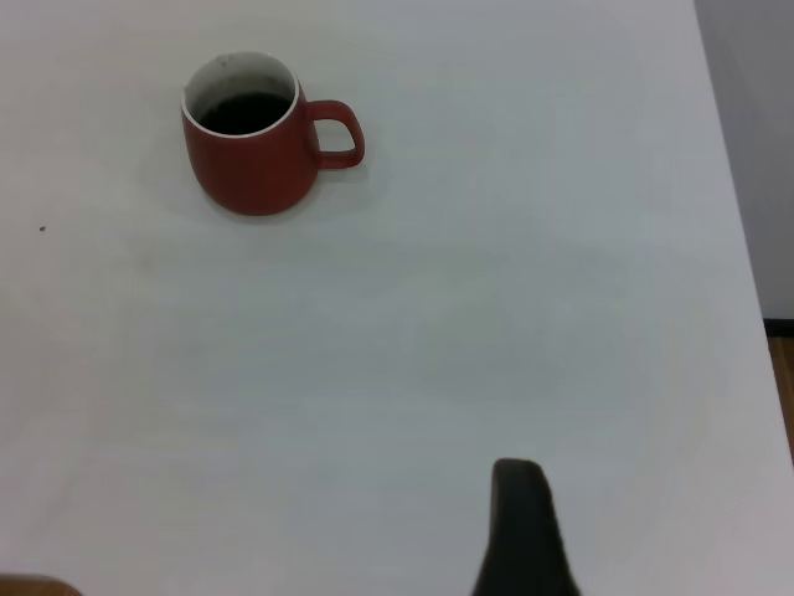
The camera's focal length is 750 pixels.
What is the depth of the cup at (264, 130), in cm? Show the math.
True size ≈ 11.5 cm
Endpoints: (217, 56), (305, 193)
Size in pixels = √((305 - 217)² + (193 - 56)²) = 163 px
Distance = focal length × true size / size in pixels = 750 × 11.5 / 163 = 52.9 cm
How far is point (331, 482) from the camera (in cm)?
47.5
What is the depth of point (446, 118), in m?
0.625
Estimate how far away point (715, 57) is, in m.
0.789
